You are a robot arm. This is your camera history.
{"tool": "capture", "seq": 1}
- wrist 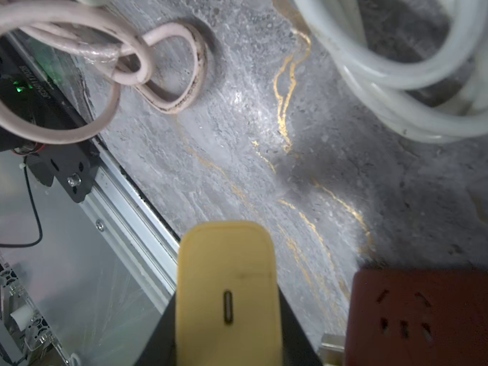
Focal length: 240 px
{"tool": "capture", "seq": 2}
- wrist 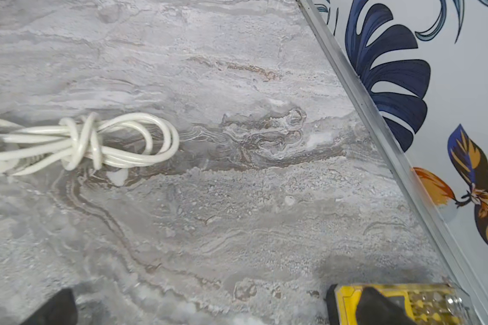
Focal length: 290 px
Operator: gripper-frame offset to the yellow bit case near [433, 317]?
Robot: 17.1 centimetres to the right, 13.3 centimetres down and 8.7 centimetres forward.
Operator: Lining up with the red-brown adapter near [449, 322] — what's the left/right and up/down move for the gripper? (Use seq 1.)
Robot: 7.8 centimetres to the right and 0.1 centimetres down.
